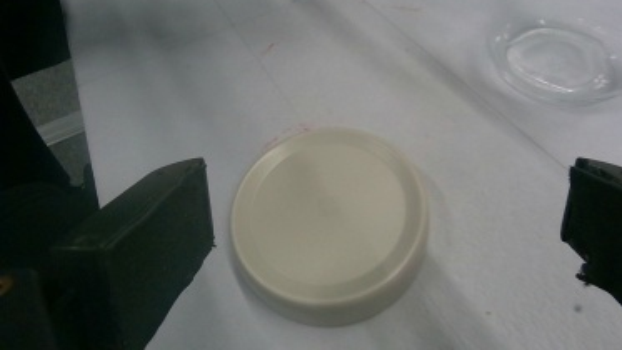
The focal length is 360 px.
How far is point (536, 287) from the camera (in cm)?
14.3
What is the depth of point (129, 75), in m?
0.232
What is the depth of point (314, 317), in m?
0.135
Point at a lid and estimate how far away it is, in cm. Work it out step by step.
Position in the image: (329, 220)
Opposite edges: (230, 227), (427, 227)
Span in pixels = 427 − 230 = 197 px
Physical span ≈ 7.7 cm
Depth = focal length × physical span ÷ span in pixels = 360 × 7.7 ÷ 197 = 14.1 cm
